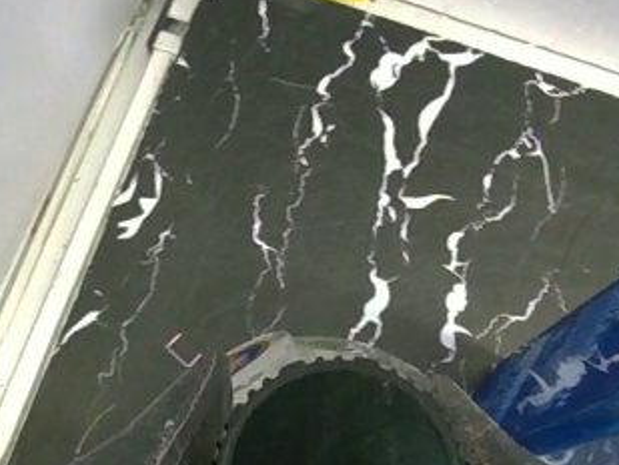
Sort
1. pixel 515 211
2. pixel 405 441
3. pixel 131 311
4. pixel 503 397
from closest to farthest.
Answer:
pixel 405 441
pixel 503 397
pixel 131 311
pixel 515 211

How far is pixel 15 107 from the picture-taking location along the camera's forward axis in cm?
33.8

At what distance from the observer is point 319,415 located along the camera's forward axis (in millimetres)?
100

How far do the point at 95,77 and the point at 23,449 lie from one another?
169 millimetres

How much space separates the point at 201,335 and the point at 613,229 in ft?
0.615

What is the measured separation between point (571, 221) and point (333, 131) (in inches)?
4.46

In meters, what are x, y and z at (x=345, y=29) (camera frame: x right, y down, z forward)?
(0.017, -0.094, 0.408)

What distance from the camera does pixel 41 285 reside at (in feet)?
1.179

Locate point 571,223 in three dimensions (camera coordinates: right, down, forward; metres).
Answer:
(0.117, -0.004, 0.383)

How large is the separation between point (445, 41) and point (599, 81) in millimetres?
75

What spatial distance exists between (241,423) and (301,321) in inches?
10.17

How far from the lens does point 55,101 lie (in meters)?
0.373

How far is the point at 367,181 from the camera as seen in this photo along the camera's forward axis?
15.06 inches

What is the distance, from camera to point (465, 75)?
404 millimetres

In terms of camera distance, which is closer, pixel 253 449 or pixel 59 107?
pixel 253 449

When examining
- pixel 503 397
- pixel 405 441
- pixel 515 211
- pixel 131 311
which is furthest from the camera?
pixel 515 211

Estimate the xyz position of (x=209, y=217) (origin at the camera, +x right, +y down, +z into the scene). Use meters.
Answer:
(-0.042, -0.006, 0.372)

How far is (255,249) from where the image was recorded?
368 mm

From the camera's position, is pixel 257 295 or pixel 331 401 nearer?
pixel 331 401

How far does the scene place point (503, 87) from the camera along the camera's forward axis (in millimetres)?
403

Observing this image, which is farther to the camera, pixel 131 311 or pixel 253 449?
pixel 131 311

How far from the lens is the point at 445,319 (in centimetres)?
36.3

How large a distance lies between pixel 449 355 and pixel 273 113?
13.2 cm
